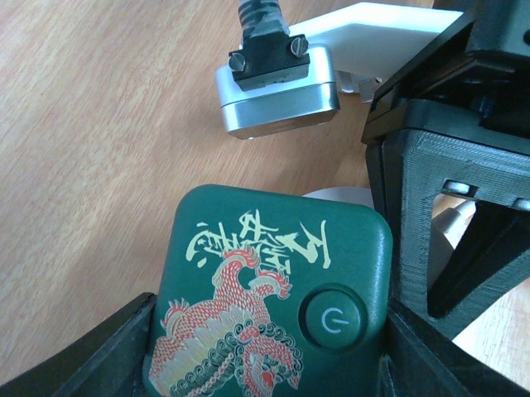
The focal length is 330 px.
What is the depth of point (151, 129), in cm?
18.1
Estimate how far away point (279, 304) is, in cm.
7.8
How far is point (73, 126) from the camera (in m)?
0.180
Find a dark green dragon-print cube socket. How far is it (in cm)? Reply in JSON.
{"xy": [271, 308], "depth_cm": 7.8}
